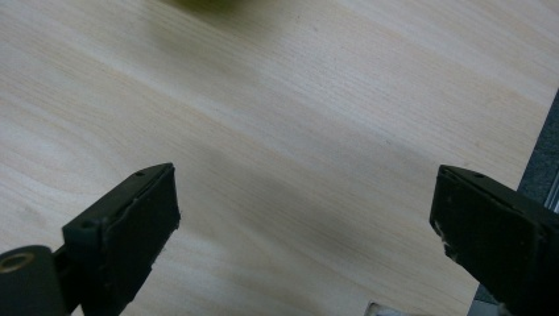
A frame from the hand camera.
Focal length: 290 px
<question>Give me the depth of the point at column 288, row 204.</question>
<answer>0.133 metres</answer>
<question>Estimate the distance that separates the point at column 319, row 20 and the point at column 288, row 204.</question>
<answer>0.092 metres</answer>
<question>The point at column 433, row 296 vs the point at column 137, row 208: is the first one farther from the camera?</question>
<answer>yes</answer>
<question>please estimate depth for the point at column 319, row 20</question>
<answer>0.141 metres</answer>
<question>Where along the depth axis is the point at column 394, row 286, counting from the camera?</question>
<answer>0.131 metres</answer>
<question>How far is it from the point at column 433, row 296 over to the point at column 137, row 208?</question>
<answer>0.133 metres</answer>
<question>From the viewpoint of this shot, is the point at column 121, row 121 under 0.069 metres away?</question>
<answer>no</answer>
